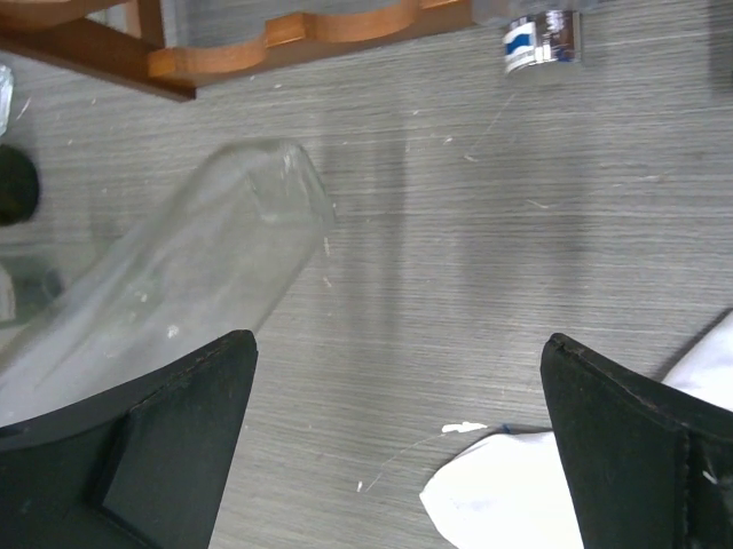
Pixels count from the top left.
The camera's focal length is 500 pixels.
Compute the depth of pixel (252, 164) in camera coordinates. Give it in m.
0.355 metres
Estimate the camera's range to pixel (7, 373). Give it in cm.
48.2 centimetres
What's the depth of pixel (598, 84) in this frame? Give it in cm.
25.8 centimetres
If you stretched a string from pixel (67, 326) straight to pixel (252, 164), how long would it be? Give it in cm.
23.9 centimetres
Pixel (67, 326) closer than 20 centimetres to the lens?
no
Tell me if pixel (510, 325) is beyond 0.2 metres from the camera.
yes
